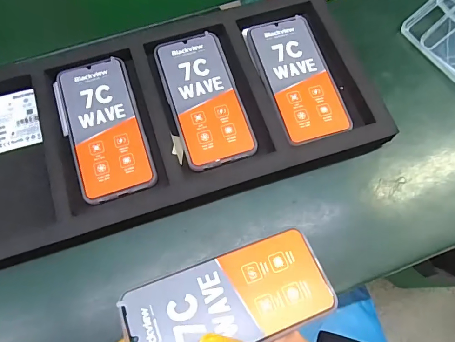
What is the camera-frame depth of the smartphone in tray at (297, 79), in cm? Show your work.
Edge pixels: (272, 22), (323, 137)
Real size parallel to the image plane: about 14.8 cm
Size in pixels = sqrt((323 - 272)^2 + (137 - 22)^2) = 126 px
Focal length: about 360 px
Depth = focal length * real size / size in pixels = 360 * 14.8 / 126 = 42.3 cm
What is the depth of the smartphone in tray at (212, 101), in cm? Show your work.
Edge pixels: (185, 39), (225, 162)
Real size parallel to the image plane: about 14.7 cm
Size in pixels = sqrt((225 - 185)^2 + (162 - 39)^2) = 129 px
Depth = focal length * real size / size in pixels = 360 * 14.7 / 129 = 41.0 cm
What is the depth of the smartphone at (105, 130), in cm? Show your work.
Edge pixels: (83, 66), (121, 195)
Real size parallel to the image plane: about 14.9 cm
Size in pixels = sqrt((121 - 83)^2 + (195 - 66)^2) = 134 px
Depth = focal length * real size / size in pixels = 360 * 14.9 / 134 = 40.0 cm
